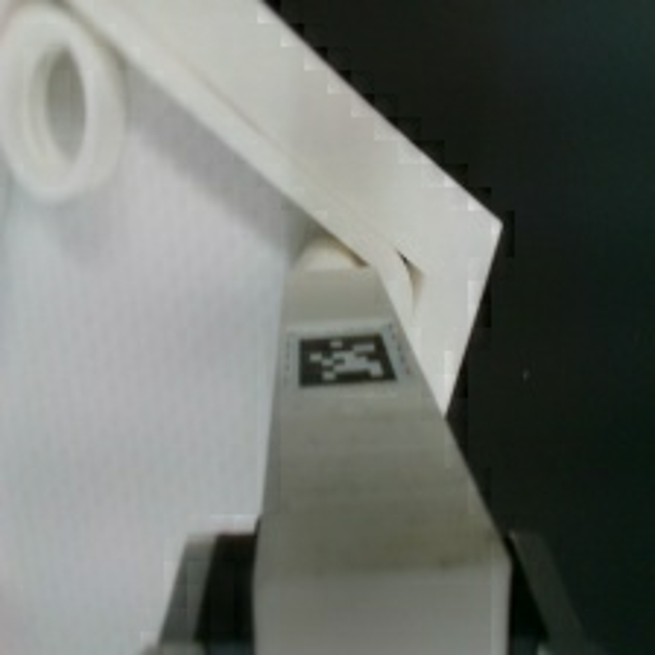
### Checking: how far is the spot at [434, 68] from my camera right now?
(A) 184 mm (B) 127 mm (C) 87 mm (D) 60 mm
A

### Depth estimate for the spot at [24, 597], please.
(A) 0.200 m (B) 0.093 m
A

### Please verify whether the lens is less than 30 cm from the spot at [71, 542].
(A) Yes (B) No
A

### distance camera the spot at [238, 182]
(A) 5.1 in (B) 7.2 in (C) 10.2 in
B

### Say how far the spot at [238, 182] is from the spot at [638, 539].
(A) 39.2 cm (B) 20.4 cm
B

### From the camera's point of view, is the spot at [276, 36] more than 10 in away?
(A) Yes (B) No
B

